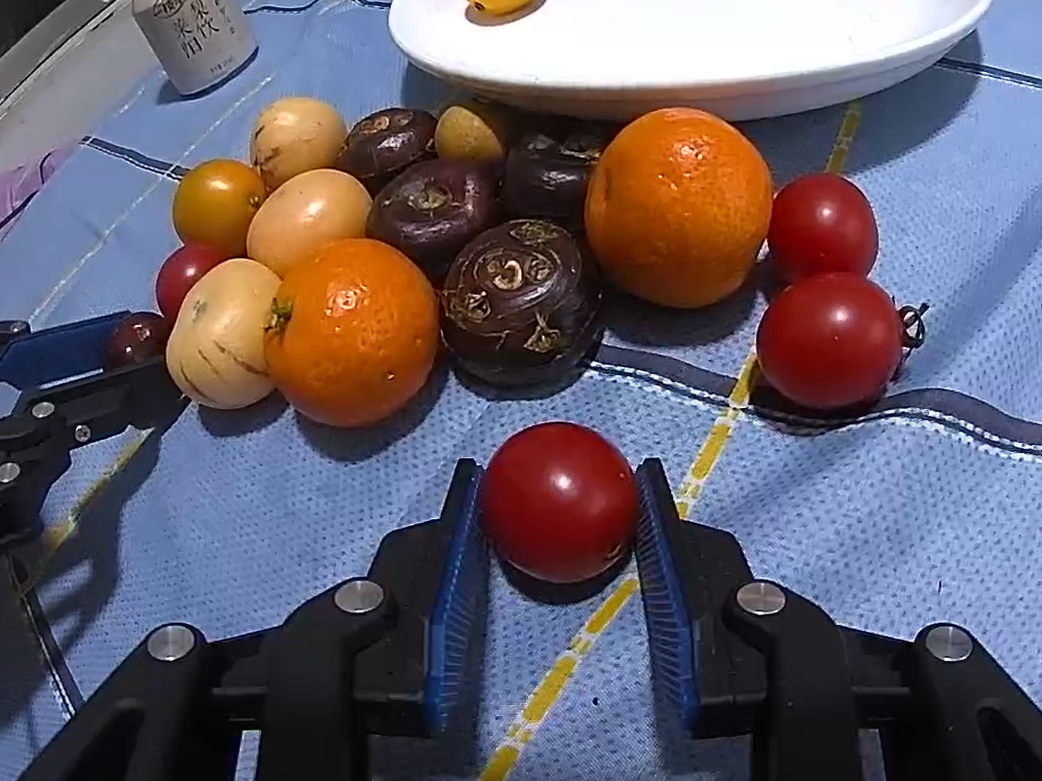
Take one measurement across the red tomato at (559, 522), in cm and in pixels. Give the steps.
Real span: about 3.2 cm
Opposite edges: (559, 421), (559, 588)
Span in pixels = 588 - 421 = 167 px
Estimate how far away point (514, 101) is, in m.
0.185
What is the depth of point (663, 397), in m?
0.144
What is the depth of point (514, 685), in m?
0.108
